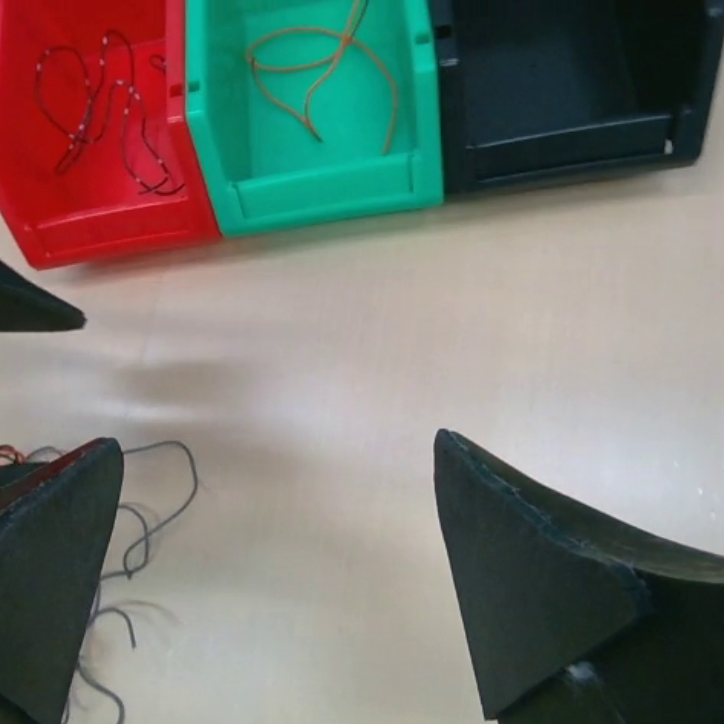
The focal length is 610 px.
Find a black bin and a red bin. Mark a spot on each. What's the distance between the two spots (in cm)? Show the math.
Black bin: pixel (560, 88), depth ~ 33.9 cm
Red bin: pixel (84, 153), depth ~ 39.4 cm
Gap across the image ~ 28.9 cm
Depth gap = 39.4 - 33.9 = 5.5 cm
Total distance = sqrt(gap across the image**2 + depth gap**2) = sqrt(28.9**2 + 5.5**2) = 29.4 cm
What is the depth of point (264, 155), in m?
0.368
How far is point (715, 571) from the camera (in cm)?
6.5
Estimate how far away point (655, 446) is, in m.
0.288
